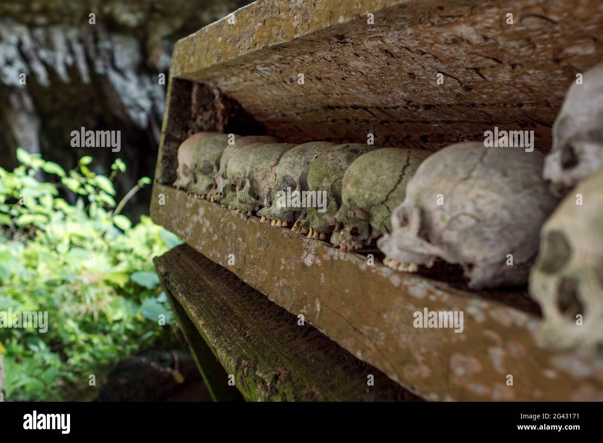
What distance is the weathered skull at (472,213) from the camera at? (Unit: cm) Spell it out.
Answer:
sixty-one centimetres
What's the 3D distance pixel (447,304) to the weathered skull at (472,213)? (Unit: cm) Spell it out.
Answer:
nine centimetres
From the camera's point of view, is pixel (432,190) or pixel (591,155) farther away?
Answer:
pixel (432,190)
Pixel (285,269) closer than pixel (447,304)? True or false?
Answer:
false
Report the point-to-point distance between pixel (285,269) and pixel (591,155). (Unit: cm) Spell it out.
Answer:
forty-six centimetres
